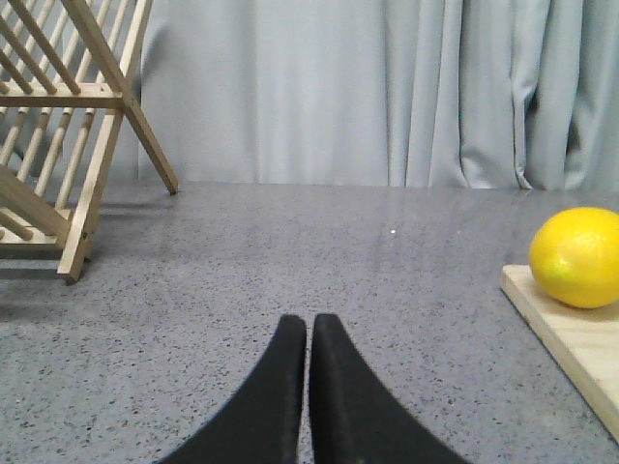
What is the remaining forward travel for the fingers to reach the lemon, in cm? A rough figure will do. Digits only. 18
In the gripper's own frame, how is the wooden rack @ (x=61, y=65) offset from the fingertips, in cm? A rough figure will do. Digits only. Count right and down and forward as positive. -21, -4, 35
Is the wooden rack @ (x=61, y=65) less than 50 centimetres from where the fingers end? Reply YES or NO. YES
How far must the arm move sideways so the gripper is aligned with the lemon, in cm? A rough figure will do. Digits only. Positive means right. 17
